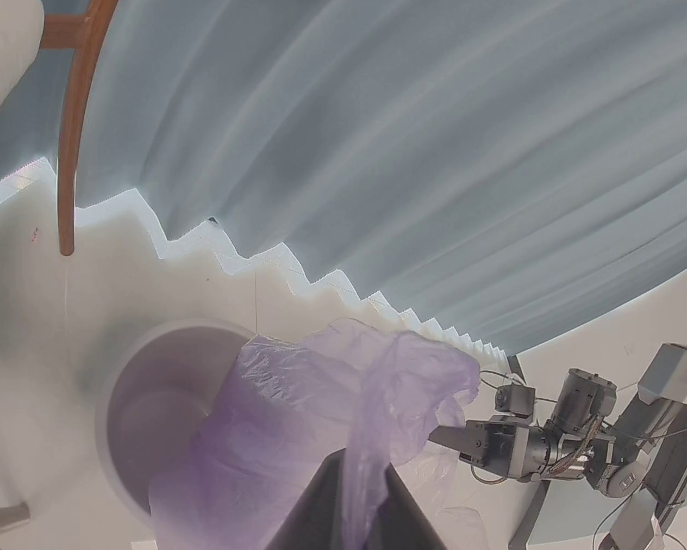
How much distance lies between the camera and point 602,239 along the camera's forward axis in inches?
32.26

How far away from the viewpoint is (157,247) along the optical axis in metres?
0.535

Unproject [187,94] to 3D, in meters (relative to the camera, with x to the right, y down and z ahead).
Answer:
(-0.254, -0.304, 0.392)

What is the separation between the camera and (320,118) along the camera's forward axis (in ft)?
1.494

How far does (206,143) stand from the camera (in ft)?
1.310

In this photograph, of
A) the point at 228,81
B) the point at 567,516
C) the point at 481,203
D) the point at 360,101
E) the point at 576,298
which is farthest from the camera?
the point at 576,298

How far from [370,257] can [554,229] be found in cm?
57.5

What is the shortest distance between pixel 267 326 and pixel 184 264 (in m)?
0.233

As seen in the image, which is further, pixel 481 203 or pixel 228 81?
pixel 481 203

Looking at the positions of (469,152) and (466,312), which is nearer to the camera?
(469,152)

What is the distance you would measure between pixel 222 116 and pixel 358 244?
410mm

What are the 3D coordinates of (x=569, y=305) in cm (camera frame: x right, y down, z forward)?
(131.4, 14.5, 135.3)

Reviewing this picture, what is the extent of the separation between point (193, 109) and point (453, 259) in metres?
0.799

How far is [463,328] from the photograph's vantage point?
4.514ft

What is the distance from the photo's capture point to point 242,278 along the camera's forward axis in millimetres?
659

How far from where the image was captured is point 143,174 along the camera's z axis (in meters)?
0.493

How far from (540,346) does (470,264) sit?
1.716 meters

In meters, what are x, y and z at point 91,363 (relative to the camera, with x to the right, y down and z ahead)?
(-0.402, 0.127, 0.340)

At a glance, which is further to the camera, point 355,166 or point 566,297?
point 566,297

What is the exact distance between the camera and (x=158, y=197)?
1.638 feet

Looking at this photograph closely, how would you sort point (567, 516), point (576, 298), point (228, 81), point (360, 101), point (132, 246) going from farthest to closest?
point (576, 298), point (567, 516), point (132, 246), point (360, 101), point (228, 81)

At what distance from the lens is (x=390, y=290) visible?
1006mm

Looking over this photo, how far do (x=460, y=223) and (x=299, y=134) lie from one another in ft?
1.535
